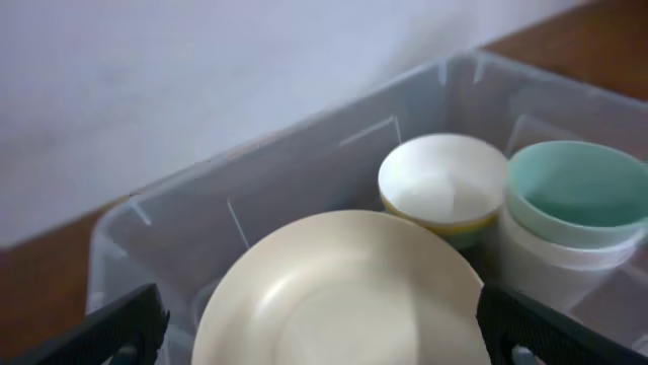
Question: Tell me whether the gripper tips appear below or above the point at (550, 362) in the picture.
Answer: above

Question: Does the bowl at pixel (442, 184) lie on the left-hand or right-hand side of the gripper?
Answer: right

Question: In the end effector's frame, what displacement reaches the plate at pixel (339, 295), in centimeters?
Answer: 1.3 centimeters to the right, 14.3 centimeters down and 14.5 centimeters forward

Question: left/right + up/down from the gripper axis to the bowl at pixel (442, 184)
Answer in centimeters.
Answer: 12.8 centimeters to the right and 8.6 centimeters down

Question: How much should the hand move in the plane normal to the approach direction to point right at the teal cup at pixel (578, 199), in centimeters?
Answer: 17.9 centimeters to the right and 3.9 centimeters down

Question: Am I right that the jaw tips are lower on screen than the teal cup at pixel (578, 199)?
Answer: yes

